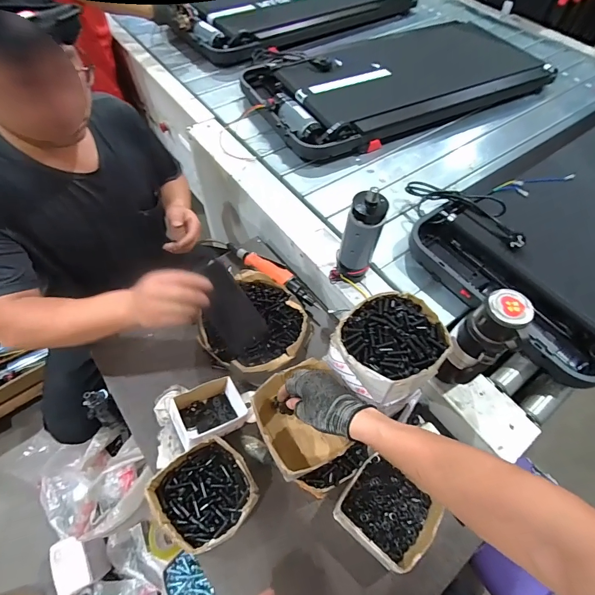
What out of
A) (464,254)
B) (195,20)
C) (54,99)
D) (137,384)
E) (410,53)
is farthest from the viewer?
(195,20)

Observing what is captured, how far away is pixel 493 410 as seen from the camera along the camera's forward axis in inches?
26.62

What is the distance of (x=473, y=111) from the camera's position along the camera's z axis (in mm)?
1158

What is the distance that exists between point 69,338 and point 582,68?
1.883m

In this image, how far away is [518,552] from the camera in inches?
12.34

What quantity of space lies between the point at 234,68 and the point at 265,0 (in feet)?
1.296

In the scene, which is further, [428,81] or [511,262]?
[428,81]

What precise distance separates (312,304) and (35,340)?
539 mm

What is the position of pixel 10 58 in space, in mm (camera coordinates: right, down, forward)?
(-402, -336, 498)

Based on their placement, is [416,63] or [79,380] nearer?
[79,380]

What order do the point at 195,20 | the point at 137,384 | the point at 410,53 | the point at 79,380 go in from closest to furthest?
1. the point at 137,384
2. the point at 79,380
3. the point at 410,53
4. the point at 195,20

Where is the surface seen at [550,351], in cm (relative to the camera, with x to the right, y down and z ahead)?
(48.3, 10.4, 67.9)

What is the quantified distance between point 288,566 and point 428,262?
0.648 m

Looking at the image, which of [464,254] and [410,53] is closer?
[464,254]

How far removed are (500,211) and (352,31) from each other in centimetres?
116.7

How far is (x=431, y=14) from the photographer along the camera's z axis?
1555 millimetres

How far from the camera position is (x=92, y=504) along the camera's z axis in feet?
2.695

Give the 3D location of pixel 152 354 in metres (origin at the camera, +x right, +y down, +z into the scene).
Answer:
(-0.325, 0.128, 0.798)

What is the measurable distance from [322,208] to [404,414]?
543 millimetres

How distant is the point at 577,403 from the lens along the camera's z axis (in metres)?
1.587

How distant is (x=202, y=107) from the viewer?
1.162 metres

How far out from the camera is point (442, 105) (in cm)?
120.1

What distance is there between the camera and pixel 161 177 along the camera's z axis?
36.87 inches
